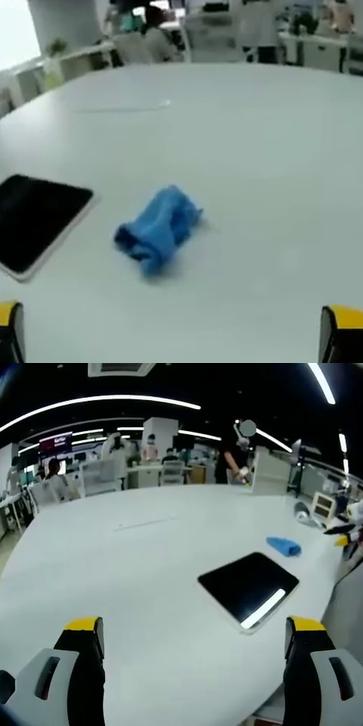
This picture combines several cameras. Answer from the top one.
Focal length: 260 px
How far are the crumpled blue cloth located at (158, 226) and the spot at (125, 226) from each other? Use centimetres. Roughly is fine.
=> Roughly 3 cm in a straight line.
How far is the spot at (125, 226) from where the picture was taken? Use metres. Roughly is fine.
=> Roughly 0.25 m.
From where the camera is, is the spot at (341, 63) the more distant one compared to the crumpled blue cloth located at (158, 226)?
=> Yes
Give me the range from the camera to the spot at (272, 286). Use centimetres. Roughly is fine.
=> 21 cm or so.
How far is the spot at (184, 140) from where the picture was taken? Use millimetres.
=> Its depth is about 455 mm.
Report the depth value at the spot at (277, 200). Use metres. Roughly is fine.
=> Around 0.31 m.
